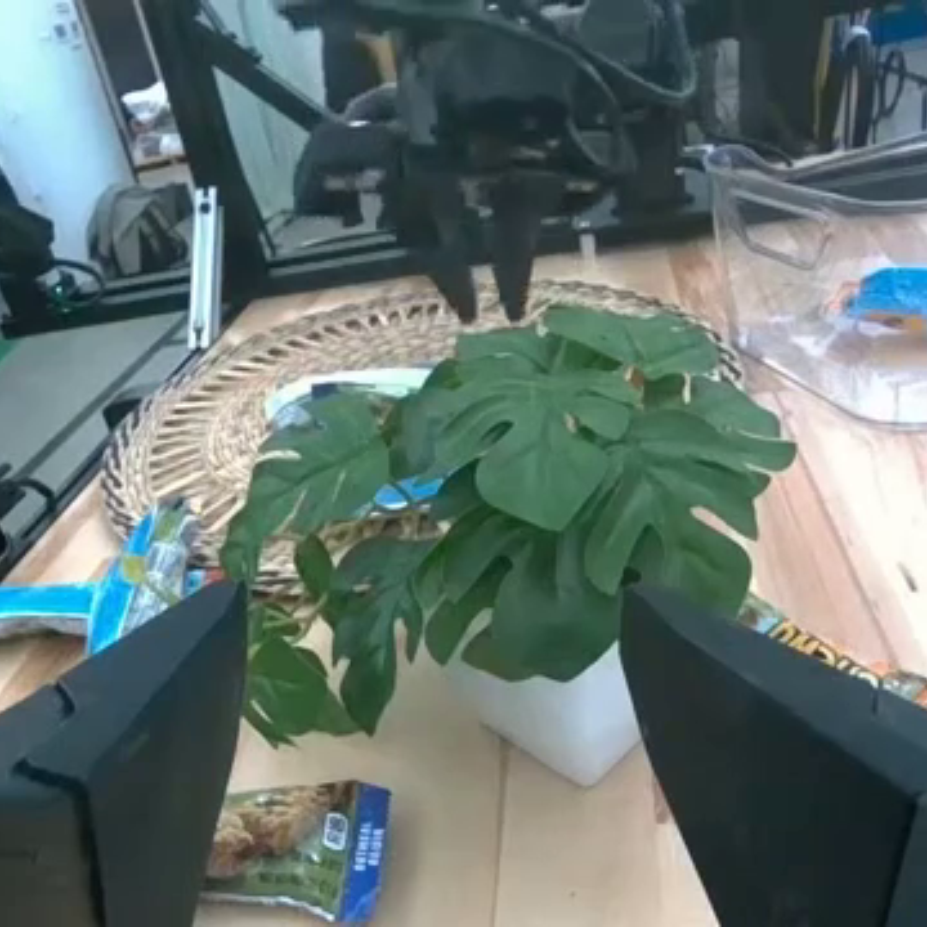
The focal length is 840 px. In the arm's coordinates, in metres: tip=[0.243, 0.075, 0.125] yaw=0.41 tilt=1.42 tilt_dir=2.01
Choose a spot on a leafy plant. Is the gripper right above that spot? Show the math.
Leafy plant: pixel (526, 505)
Spot straight below the gripper: below the image
Offset right in the image ≈ 0.020 m
Offset up in the image ≈ 0.069 m
Image right, in the arm's axes = (cos(yaw), sin(yaw)) = (cos(0.41), sin(0.41)) = (0.917, 0.399)
Image up, in the arm's axes = (-sin(yaw), cos(yaw)) = (-0.399, 0.917)
Move = offset right × image right + offset up × image up = 0.020 × (0.917, 0.399) + 0.069 × (-0.399, 0.917) = (-0.009, 0.071) m
Target = tip + move = (0.243, 0.075) + (-0.009, 0.071) = (0.234, 0.146) m
Length of the move = √((-0.009)² + 0.071²) = 0.072 m
Lined up (within 0.02 m)? 0.072 ≥ 0.02, so no
